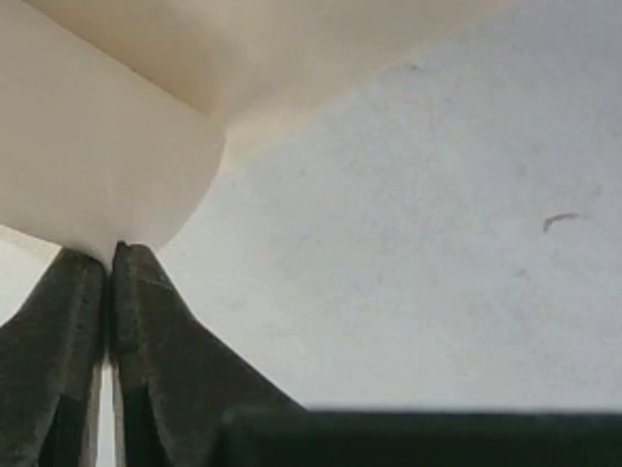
Could you figure out which of the surface at (559, 340) and the surface at (410, 160) is farther away?
Answer:
the surface at (559, 340)
Taking the surface at (49, 153) as the reference, how far behind it is the surface at (347, 189) in depth (inches)?
Answer:
roughly 2 in
Which one is more in the foreground, the surface at (211, 223) or the beige strip at (164, 37)?
Answer:
the beige strip at (164, 37)
Is distance camera to the surface at (495, 9) smaller than 14 in? Answer yes or no.
Answer:
yes
What is the depth value of the surface at (111, 117) (inches)?
Answer:
roughly 7 in
